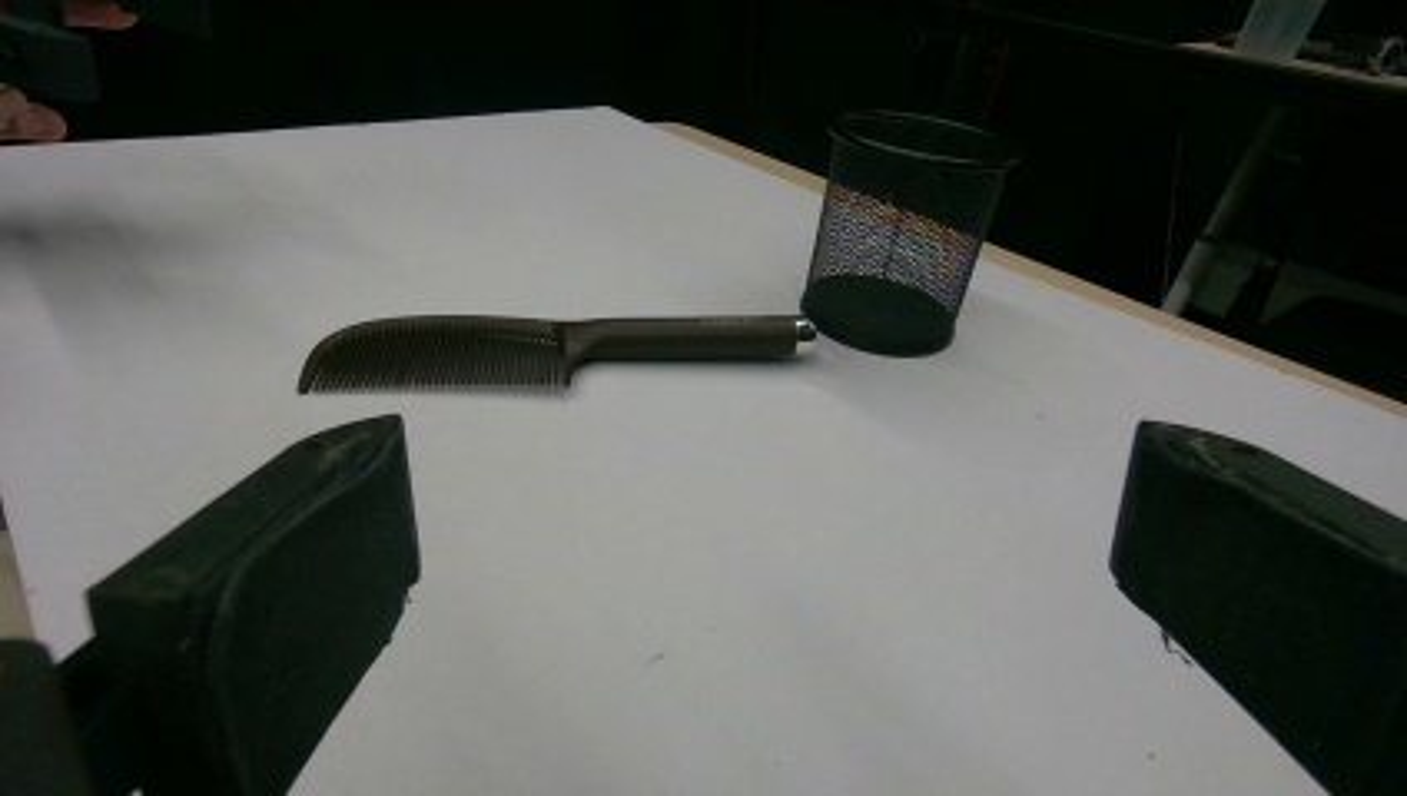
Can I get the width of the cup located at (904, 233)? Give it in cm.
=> 7.4 centimetres
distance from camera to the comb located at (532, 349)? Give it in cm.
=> 31.1 centimetres
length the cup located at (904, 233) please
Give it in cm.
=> 12.2 centimetres
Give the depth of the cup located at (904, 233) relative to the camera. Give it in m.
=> 0.326 metres
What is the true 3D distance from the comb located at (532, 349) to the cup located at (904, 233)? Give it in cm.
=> 17.3 centimetres
